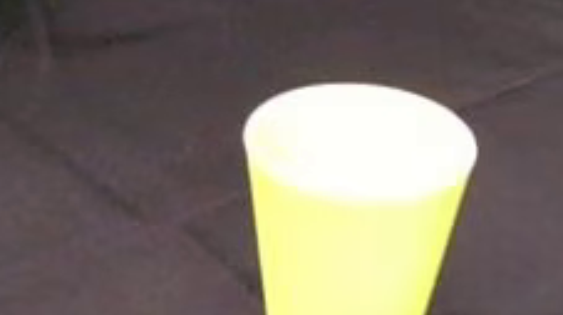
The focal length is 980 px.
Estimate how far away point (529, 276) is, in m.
0.360
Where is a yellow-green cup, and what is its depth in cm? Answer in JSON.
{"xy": [355, 197], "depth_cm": 24.2}
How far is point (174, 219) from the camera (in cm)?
37.8
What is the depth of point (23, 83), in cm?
45.9
